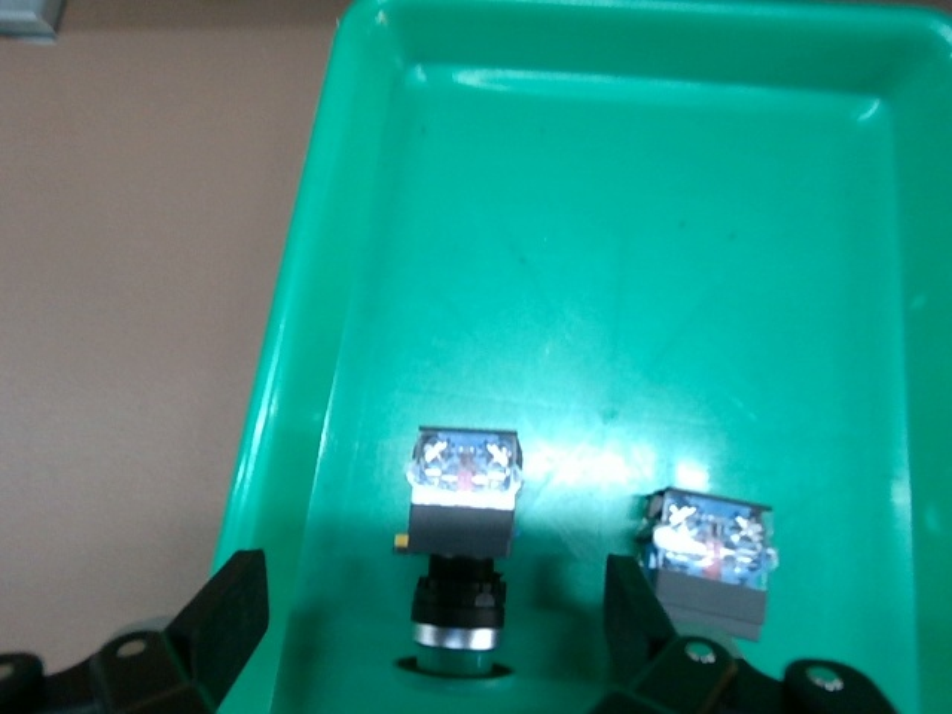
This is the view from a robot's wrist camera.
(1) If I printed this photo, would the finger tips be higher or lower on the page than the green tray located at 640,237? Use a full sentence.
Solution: The finger tips are lower in the photo.
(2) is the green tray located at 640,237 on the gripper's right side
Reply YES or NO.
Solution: YES
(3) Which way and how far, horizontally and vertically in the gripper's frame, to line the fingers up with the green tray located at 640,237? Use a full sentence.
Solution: In the gripper's own frame, pointing the fingers straight at the green tray located at 640,237 calls for a shift of 7.6 cm right and 10.0 cm up.
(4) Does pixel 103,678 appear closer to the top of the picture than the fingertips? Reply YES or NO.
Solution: NO.
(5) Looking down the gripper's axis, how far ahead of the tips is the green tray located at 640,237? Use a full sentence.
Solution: For the fingertips to be even with the green tray located at 640,237, the arm must advance 7.9 cm.
